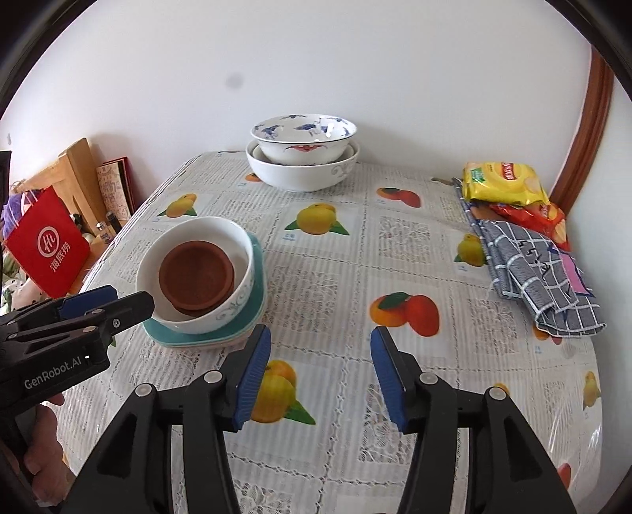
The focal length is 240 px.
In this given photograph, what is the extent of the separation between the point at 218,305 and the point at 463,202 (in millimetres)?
454

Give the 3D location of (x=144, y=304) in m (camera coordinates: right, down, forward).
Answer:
(-0.114, 0.022, 0.126)

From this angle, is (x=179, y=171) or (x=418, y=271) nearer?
(x=418, y=271)

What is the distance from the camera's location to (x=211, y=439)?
0.049 metres

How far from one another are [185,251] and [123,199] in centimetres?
64.6

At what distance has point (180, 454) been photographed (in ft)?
0.482

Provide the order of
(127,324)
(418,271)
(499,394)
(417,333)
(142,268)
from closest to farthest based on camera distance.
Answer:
1. (499,394)
2. (127,324)
3. (142,268)
4. (417,333)
5. (418,271)

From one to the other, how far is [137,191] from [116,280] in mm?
546

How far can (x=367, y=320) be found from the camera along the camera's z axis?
0.824 ft

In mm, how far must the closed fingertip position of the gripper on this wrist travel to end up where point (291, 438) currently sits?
120

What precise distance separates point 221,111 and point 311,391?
573mm

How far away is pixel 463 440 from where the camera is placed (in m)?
0.163

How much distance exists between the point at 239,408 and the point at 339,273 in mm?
230

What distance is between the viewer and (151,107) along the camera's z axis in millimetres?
416

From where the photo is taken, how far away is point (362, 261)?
0.994 ft

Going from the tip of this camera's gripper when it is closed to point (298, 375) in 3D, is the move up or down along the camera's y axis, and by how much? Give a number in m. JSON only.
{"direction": "down", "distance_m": 0.061}

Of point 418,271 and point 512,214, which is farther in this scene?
point 512,214

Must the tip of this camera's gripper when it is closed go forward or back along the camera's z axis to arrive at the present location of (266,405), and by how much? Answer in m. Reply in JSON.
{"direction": "forward", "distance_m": 0.061}

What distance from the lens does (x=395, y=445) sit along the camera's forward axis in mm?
167

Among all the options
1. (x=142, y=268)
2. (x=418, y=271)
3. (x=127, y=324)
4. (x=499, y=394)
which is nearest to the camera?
(x=499, y=394)

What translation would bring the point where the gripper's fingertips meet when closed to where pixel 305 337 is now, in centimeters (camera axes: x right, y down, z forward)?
(-1.6, 3.1, 10.8)

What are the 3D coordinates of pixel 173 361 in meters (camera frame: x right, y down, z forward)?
(-0.152, 0.095, 0.207)

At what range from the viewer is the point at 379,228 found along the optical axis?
340 millimetres

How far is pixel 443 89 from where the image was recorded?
343 mm

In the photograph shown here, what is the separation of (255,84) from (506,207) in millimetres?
572

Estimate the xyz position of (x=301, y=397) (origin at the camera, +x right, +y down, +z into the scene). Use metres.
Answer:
(-0.017, 0.115, 0.198)

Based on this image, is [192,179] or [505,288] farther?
[192,179]
